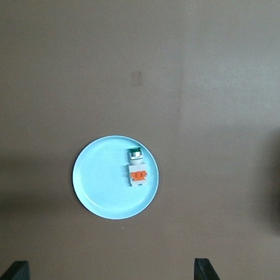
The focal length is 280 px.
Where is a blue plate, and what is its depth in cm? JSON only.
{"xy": [104, 186], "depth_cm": 61.9}
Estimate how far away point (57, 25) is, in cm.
56.4
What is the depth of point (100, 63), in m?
0.578
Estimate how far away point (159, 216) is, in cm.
63.6
